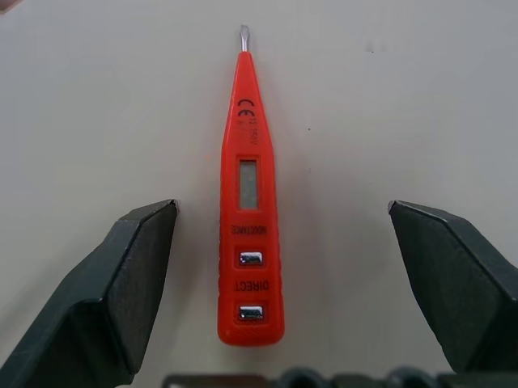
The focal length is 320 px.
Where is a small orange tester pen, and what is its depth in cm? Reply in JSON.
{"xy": [248, 218], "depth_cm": 9.4}
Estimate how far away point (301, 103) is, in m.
0.12
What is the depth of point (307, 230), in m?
0.10
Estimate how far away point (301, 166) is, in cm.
11.3
